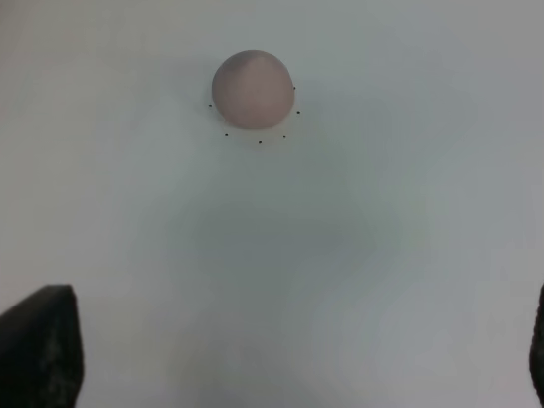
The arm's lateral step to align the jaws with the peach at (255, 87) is 1.8 cm left.
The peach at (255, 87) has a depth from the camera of 47.0 cm.
